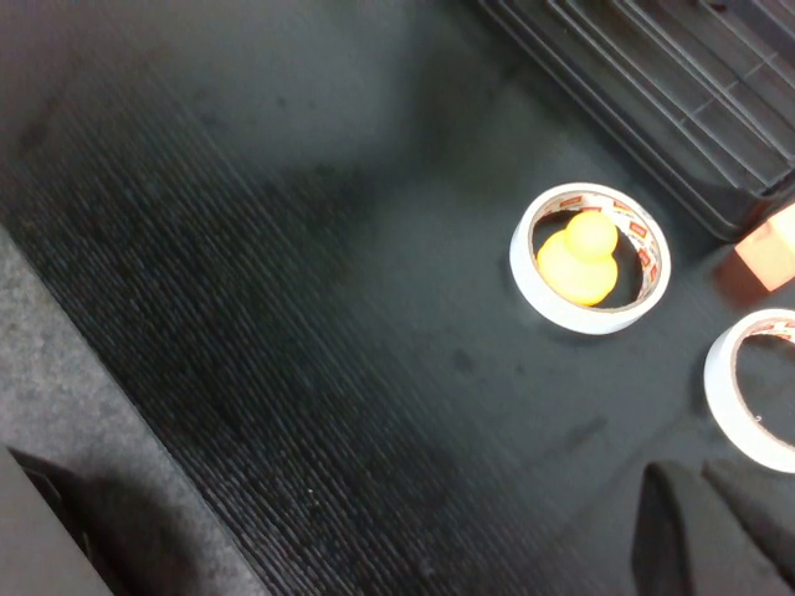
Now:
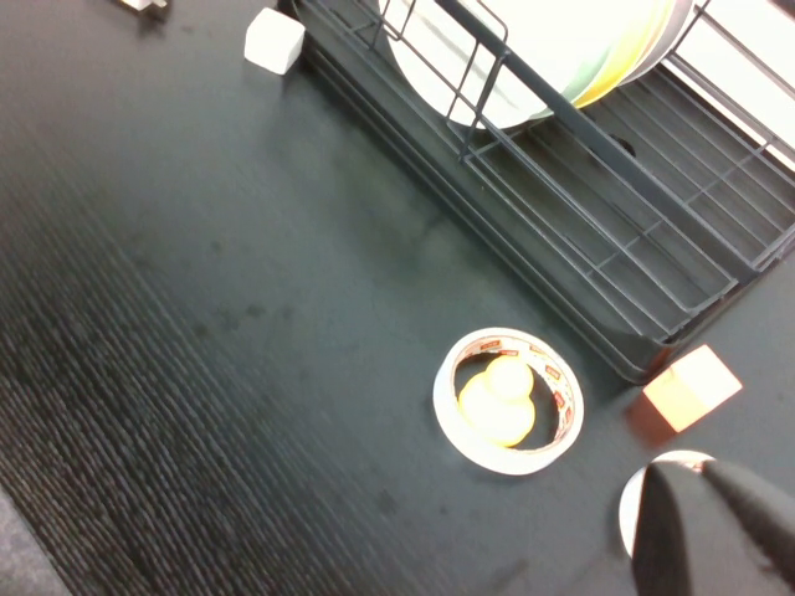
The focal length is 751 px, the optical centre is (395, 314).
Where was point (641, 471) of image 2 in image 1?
[729, 331]
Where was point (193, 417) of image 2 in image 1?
[267, 277]
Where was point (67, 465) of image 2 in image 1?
[149, 321]
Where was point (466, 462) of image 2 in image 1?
[543, 322]
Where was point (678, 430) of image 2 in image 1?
[771, 289]
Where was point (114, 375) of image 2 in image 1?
[188, 235]
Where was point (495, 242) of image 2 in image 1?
[577, 91]
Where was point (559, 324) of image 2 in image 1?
[645, 179]
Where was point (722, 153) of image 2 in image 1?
out of view
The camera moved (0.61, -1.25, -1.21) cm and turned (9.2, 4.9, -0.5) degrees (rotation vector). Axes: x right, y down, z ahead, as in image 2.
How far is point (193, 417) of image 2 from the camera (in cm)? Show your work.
Same point in image 1: (267, 277)
Lens distortion: small
With the camera's turn undone = (267, 277) rotated by (-9.2, -4.9, 0.5) degrees = (199, 397)
Disparity in y = 397 − 417 = -20 px
Pixels from centre = 397 − 314 = 83 px
Depth = (focal length × move down − pixels from centre × move ahead) ÷ disparity = (751 × (-1.25) − 83 × (-1.21)) ÷ (-20) = (-938.75 − (-100.43)) ÷ (-20) = -838.32 ÷ (-20) = 41.9 cm
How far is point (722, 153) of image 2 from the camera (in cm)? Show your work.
Same point in image 1: out of view, so can't triangulate
Depth ≈ 67.0 cm
